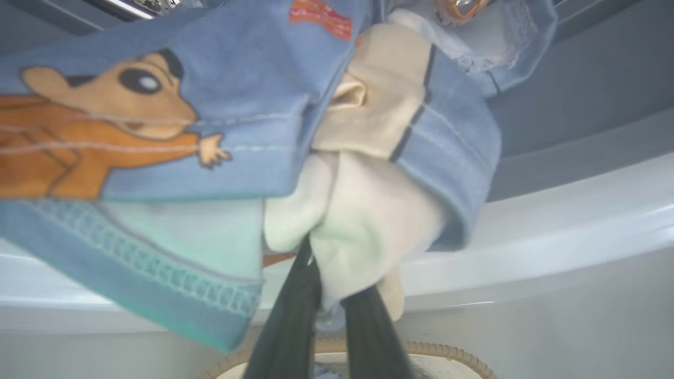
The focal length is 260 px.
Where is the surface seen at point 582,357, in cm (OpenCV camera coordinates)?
(39.5, 24.7, 39.1)

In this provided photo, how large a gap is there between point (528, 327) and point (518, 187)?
445 millimetres

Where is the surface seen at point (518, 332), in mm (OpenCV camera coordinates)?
(289, 205, 399)

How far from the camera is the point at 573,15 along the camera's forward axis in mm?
90

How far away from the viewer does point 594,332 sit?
0.41 m

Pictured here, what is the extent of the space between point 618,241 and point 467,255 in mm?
74

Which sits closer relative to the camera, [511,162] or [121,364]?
[511,162]

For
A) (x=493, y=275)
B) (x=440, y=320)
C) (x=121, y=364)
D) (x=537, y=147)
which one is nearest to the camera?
(x=537, y=147)

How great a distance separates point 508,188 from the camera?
0.09 m

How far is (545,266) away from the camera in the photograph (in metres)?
0.14

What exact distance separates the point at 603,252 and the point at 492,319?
13.10 inches

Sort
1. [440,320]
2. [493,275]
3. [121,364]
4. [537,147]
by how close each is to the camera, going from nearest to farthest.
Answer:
1. [537,147]
2. [493,275]
3. [121,364]
4. [440,320]

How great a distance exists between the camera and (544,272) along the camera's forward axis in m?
0.14

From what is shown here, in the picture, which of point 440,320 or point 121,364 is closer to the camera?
point 121,364

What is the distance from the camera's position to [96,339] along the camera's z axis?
1.026ft

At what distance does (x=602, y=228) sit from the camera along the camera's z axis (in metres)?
0.13

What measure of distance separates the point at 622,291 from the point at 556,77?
63.3 cm

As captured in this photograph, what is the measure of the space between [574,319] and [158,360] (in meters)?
0.64

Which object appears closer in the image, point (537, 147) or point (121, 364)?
point (537, 147)

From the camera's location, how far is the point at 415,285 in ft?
0.54

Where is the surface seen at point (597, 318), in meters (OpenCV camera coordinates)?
(0.458, 0.200, 0.428)

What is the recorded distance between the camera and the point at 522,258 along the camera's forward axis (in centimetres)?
14.6
